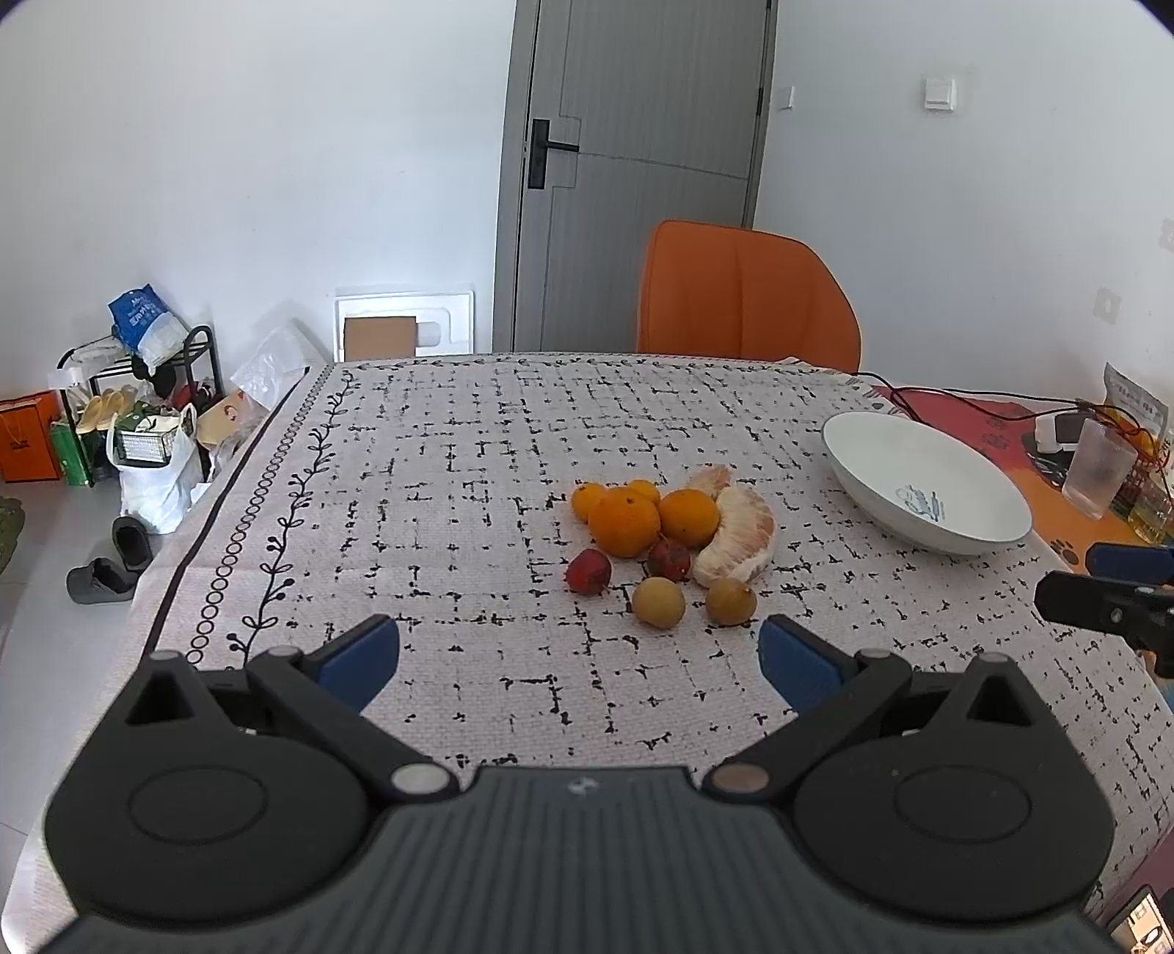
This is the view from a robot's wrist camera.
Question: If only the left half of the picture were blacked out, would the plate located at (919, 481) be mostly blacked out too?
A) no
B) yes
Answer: A

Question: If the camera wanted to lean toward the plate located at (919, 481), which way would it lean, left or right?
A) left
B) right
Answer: B

